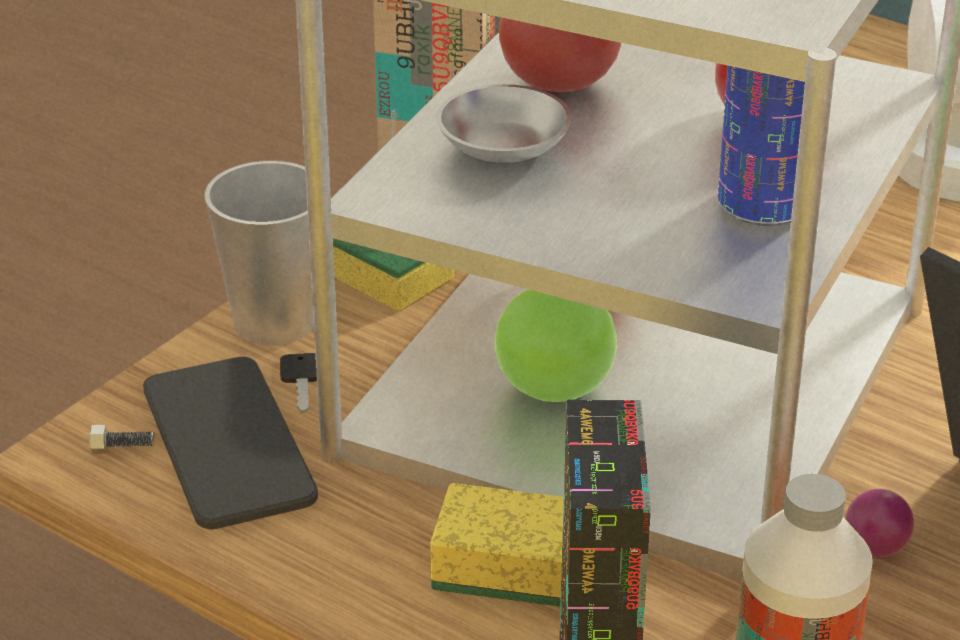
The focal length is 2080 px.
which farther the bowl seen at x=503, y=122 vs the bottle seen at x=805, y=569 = The bowl
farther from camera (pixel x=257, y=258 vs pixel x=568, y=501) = Pixel x=257, y=258
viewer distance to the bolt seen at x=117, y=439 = 1.29 meters
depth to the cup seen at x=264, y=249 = 1.33 meters
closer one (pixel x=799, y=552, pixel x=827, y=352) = Pixel x=799, y=552
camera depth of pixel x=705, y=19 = 1.02 meters
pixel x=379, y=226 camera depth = 1.17 meters
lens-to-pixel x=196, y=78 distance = 2.97 meters
